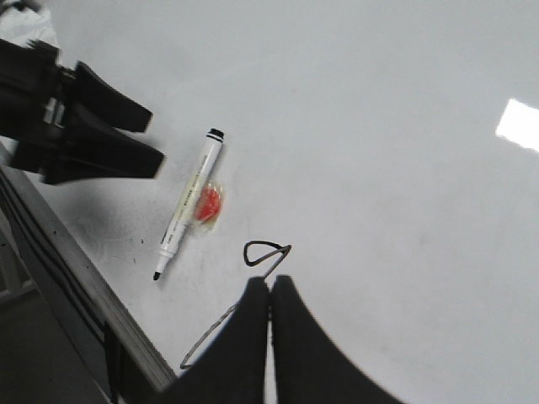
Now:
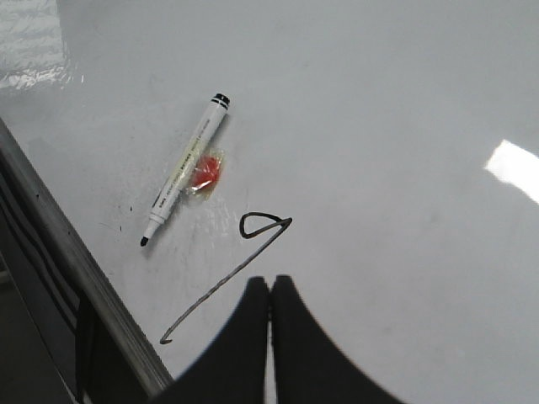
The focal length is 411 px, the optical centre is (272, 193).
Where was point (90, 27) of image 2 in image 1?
[87, 62]
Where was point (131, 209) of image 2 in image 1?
[142, 241]
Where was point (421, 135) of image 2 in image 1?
[406, 160]
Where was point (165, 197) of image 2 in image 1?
[172, 233]
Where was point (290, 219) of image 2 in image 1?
[289, 246]
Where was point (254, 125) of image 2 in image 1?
[250, 155]
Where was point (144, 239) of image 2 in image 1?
[156, 274]
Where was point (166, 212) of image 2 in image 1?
[174, 247]
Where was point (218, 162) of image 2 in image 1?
[218, 195]
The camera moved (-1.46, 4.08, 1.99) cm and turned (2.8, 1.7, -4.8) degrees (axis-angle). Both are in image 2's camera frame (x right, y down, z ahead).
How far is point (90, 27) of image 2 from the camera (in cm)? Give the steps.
Same point in image 1: (87, 62)
Lens distortion: small
With the camera's turn undone = (87, 62) rotated by (-2.8, -1.7, 4.8) degrees = (86, 67)
Shift in y = 67 - 27 = 40 px
Pixels from centre = 67 - 193 = -126 px
Depth = (focal length · move down - pixels from centre · move ahead) / shift = (411 · 4.08 - (-126) · 1.99) / 40 = (1676.88 - (-250.74)) / 40 = 1927.62 / 40 = 48.2 cm
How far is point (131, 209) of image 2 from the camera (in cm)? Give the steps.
Same point in image 1: (142, 241)
Lens distortion: small
With the camera's turn undone = (142, 241) rotated by (-2.8, -1.7, 4.8) degrees = (123, 250)
Shift in y = 250 - 209 = 41 px
Pixels from centre = 250 - 193 = 57 px
Depth = (focal length · move down - pixels from centre · move ahead) / shift = (411 · 4.08 - 57 · 1.99) / 41 = (1676.88 - 113.43) / 41 = 1563.45 / 41 = 38.1 cm
